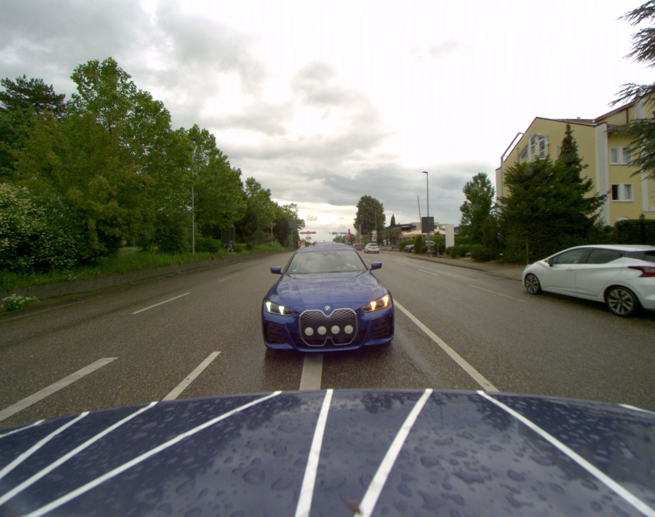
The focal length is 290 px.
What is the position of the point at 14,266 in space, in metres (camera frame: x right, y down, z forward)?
(-9.72, 0.23, 9.25)

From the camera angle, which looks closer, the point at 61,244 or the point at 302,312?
the point at 302,312

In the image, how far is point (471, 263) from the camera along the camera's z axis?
2007 centimetres

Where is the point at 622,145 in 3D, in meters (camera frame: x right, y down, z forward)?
(25.17, -9.62, 24.11)

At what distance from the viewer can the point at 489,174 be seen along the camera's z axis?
4289cm

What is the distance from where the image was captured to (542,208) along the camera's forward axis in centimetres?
1453

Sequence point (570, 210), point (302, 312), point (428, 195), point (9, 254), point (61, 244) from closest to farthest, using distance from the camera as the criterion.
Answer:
point (302, 312), point (9, 254), point (61, 244), point (570, 210), point (428, 195)

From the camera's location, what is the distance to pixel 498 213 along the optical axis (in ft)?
54.6

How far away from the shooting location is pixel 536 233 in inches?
596

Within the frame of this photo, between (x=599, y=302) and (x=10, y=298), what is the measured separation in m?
14.6

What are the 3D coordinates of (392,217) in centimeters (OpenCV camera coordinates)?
(1246, -777, 5493)

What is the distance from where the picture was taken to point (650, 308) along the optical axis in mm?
5152

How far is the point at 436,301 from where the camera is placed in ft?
26.0

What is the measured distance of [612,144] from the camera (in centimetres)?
2406

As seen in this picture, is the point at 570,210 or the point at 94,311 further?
the point at 570,210

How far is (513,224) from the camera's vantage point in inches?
628

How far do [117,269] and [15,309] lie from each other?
5.01 meters

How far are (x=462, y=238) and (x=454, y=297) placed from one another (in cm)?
3772

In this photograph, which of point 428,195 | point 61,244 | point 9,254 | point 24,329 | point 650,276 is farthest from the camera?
point 428,195

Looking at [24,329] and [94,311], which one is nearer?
[24,329]

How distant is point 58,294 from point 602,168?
3574cm

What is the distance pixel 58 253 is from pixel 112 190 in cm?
294

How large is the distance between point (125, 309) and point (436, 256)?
25.8 metres
